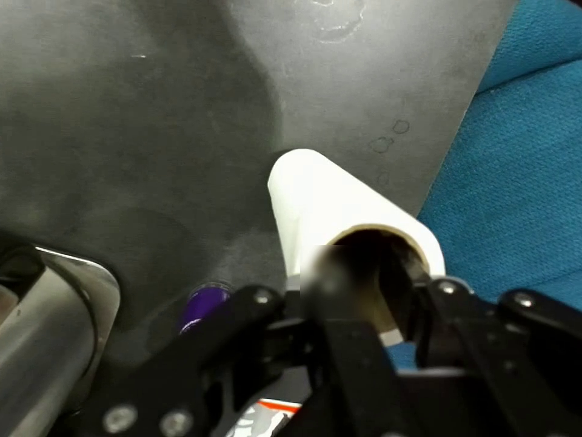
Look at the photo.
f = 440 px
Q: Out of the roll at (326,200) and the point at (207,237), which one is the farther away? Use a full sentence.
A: Between the roll at (326,200) and the point at (207,237), the more distant from the lens is the point at (207,237).
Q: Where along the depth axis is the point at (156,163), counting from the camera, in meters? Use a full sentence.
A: The distance from the camera to the point at (156,163) is 0.357 meters.
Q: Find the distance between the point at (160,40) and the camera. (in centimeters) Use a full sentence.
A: The camera is separated from the point at (160,40) by 32.6 centimeters.
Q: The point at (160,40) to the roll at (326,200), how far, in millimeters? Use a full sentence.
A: The distance separating the point at (160,40) and the roll at (326,200) is roughly 221 millimeters.
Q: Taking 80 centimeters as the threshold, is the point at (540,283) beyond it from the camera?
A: yes
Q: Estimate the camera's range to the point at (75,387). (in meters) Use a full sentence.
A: Measured from the camera, the point at (75,387) is 0.395 meters away.
